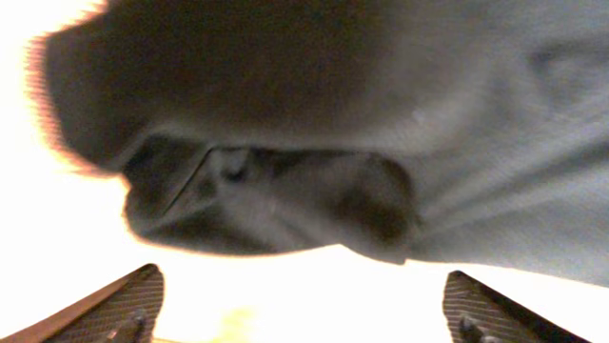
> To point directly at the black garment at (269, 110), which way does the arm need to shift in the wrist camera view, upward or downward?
up
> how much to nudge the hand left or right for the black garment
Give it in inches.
left by 0.6 in
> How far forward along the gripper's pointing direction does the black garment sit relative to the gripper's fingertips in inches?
~2.5 in
